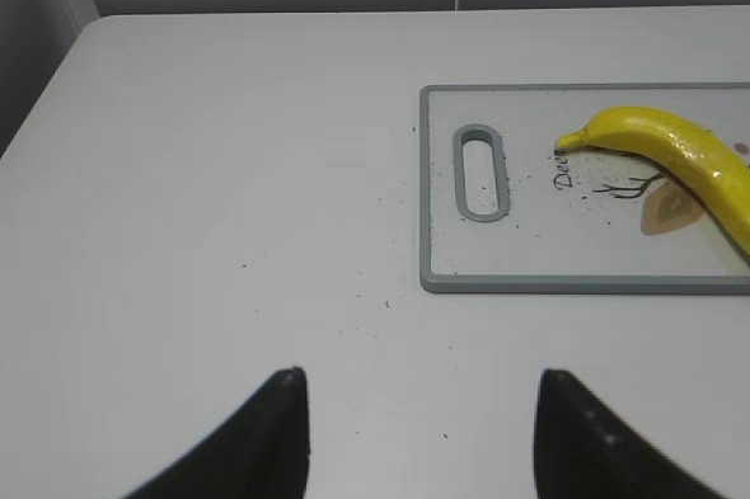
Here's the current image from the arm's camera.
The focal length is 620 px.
How far must the arm move sideways so the gripper is aligned with the board at (445, 193)? Tell me briefly. 2.3 centimeters right.
After a 50 centimeters push forward along its pointing axis, is the end effector still shy of the board at (445, 193)? Reply YES or NO. NO
